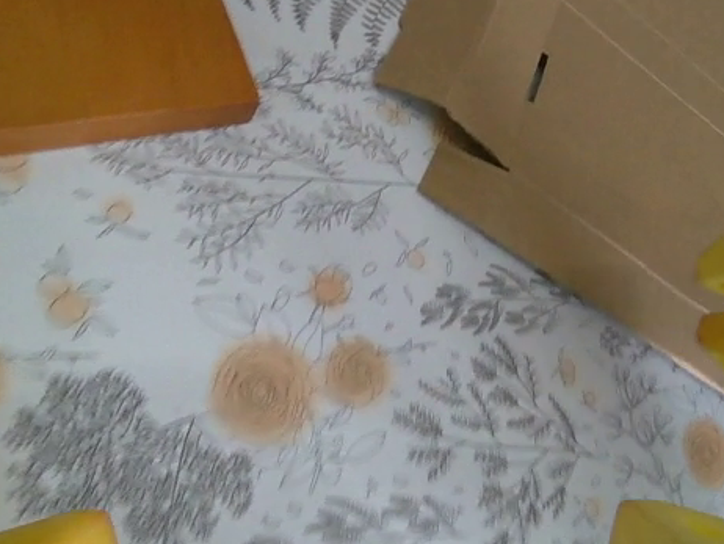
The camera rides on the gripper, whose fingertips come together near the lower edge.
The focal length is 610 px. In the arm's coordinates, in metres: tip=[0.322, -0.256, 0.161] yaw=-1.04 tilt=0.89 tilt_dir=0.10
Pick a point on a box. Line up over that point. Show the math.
Box: at (629, 110)
Spot straight below the gripper: (180, 530)
Error right in the picture ≈ 0.246 m
Error up in the picture ≈ 0.238 m
Picture right, in the arm's axes = (cos(yaw), sin(yaw)) = (cos(-1.04), sin(-1.04)) = (0.506, -0.862)
Picture up, in the arm's axes = (-sin(yaw), cos(yaw)) = (0.862, 0.506)
Move = error right × picture right + error up × picture up = 0.246 × (0.506, -0.862) + 0.238 × (0.862, 0.506) = (0.330, -0.092) m
New position = tip + move = (0.322, -0.256) + (0.330, -0.092) = (0.652, -0.348) m
Length of the move = √(0.330² + (-0.092)²) = 0.343 m
Already lined up (within 0.02 m)? 0.343 ≥ 0.02, so no
